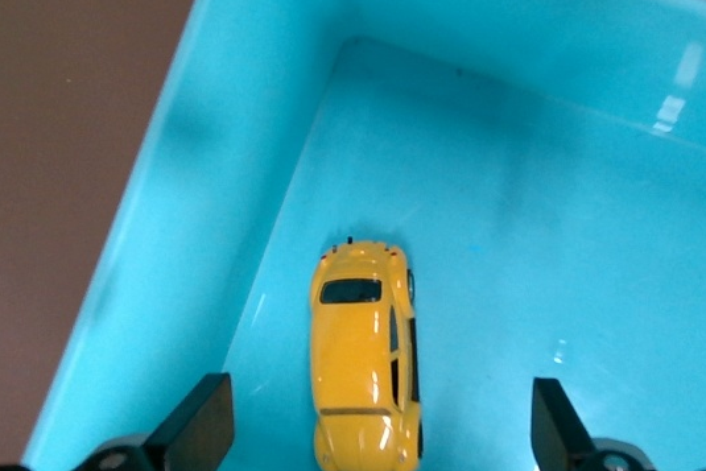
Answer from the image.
How far are you from the yellow beetle car? Measure from the fingertips.
Answer:
4.8 cm
in gripper frame, up/down to the turquoise bin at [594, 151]?
Answer:
Up 7.5 cm
Looking at this photo, what's the depth of the turquoise bin?
Answer:
23.8 cm
Which way should the end effector shift to line up with the turquoise bin, left or right?
Answer:
Right
